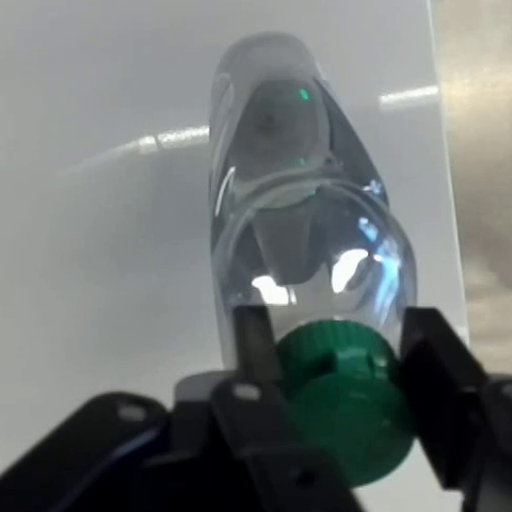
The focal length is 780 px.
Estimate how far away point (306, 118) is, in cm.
21.0
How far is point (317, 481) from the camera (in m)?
0.097
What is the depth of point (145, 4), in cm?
39.0
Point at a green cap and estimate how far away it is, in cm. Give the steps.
Location: (349, 413)
Edge pixels: (326, 320), (366, 484)
Size in the image = √((366 - 326)² + (484 - 320)²) = 169 px
Actual size ≈ 3.5 cm
Distance = focal length × actual size / size in the image = 780 × 3.5 / 169 = 16.2 cm
